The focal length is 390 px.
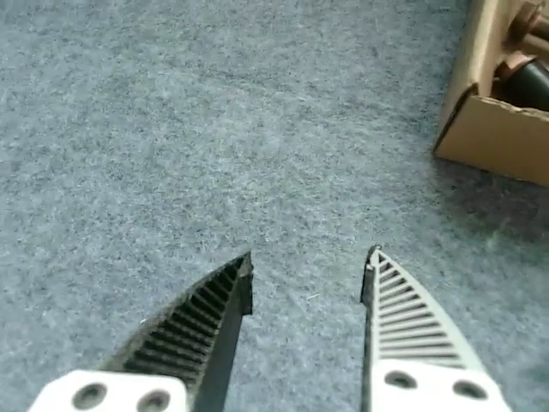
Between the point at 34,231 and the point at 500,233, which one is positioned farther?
the point at 34,231

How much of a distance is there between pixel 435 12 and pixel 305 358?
0.20 metres

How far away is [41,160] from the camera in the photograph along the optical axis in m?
0.21

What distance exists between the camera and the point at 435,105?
0.655ft

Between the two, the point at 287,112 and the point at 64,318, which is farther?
the point at 287,112

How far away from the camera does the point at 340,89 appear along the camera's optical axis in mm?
208

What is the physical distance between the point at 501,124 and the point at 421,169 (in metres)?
0.04

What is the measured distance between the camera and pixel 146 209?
0.633ft

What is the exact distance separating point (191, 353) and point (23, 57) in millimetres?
241

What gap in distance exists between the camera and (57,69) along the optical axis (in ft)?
0.77

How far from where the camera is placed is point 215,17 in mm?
237

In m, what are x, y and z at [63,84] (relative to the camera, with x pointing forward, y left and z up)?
(0.229, 0.124, 0.071)

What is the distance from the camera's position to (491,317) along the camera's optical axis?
159 millimetres

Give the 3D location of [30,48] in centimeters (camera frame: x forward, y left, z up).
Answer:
(24.3, 15.3, 9.9)

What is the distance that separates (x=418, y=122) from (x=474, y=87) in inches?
2.18

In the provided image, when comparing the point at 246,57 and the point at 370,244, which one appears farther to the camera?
the point at 246,57

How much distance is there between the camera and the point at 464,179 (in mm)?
182

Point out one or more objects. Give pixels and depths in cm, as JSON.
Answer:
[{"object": "box", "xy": [493, 129], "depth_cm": 15.4}]
